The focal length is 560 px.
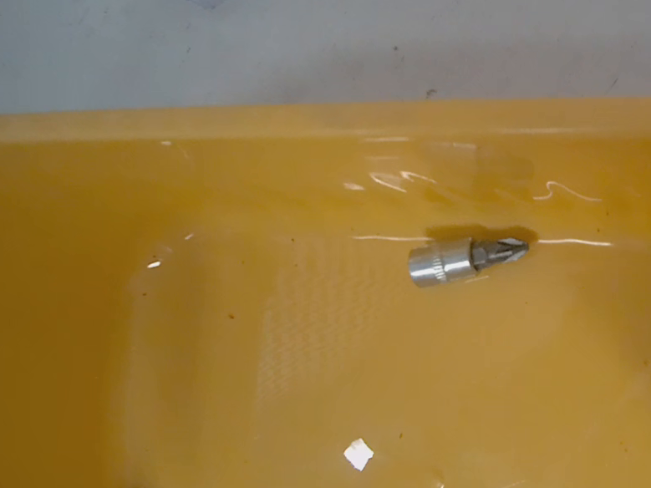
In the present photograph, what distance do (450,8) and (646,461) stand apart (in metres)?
0.130

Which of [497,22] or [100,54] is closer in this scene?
[497,22]

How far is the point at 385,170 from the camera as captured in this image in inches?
5.54

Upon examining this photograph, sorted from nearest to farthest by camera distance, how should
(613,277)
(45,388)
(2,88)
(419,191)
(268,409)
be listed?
(613,277), (419,191), (268,409), (45,388), (2,88)

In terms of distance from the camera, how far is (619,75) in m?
0.133

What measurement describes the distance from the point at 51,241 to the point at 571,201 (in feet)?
0.496

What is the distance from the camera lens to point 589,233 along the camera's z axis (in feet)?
0.457

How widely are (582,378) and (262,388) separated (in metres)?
0.100

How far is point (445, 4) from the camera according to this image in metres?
0.161

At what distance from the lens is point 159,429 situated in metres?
0.211

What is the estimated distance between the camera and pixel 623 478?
0.133 m

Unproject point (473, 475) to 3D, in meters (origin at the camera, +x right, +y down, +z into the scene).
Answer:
(0.042, 0.062, 0.156)

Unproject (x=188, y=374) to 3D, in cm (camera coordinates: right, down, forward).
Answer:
(-3.9, 3.9, 20.6)

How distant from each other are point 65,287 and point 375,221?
0.325 feet

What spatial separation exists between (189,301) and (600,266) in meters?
0.132

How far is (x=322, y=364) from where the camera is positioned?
18.1cm

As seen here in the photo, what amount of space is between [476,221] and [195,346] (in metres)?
0.100

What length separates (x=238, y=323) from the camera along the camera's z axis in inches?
7.73

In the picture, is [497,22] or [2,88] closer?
[497,22]

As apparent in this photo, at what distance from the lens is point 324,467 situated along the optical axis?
0.595ft

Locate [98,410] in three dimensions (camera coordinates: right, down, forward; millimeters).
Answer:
(-68, 51, 220)

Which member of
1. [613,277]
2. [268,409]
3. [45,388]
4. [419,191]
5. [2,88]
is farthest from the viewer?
[2,88]

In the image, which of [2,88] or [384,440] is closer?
[384,440]
